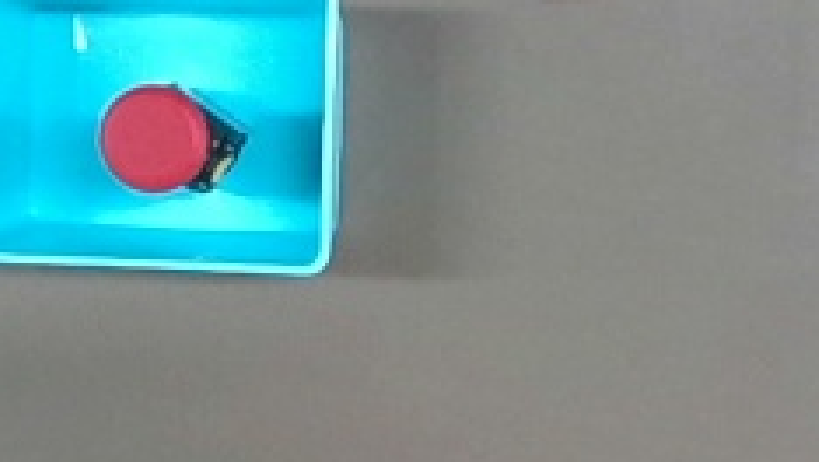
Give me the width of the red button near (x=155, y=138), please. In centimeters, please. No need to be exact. Looks like 4 cm.
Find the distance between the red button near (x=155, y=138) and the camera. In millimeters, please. It's about 481 mm away.
